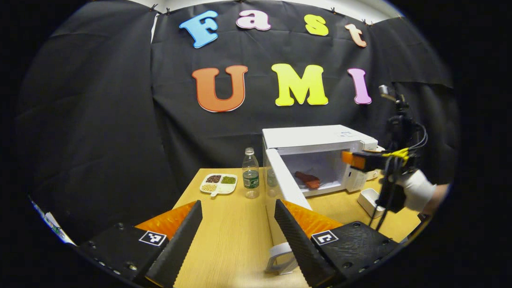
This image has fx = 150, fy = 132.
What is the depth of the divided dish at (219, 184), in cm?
63.8
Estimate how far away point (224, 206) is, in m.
0.48
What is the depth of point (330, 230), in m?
0.07
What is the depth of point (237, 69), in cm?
76.5
